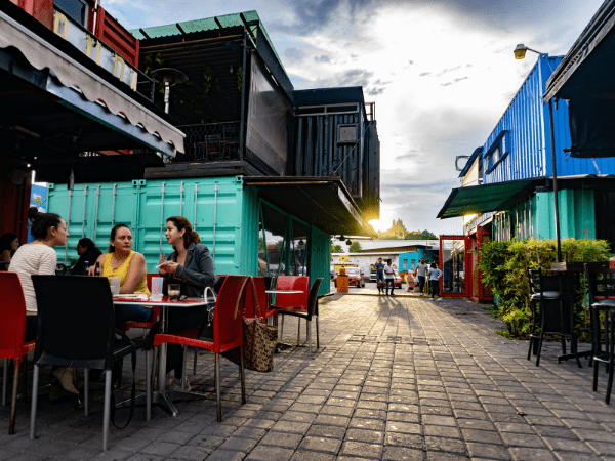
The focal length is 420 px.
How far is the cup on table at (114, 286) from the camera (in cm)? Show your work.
Endpoints: (115, 276), (115, 296)
True size ≈ 16.8 cm
Apparent size = 296 - 276 = 20 px
Depth = focal length × true size / apparent size = 420 × 16.8 / 20 = 352.8 cm
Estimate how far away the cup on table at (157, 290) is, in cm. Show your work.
Endpoints: (158, 276), (156, 300)
True size ≈ 19.6 cm
Apparent size = √((158 - 156)² + (300 - 276)²) = 24 px
Depth = focal length × true size / apparent size = 420 × 19.6 / 24 = 343.0 cm
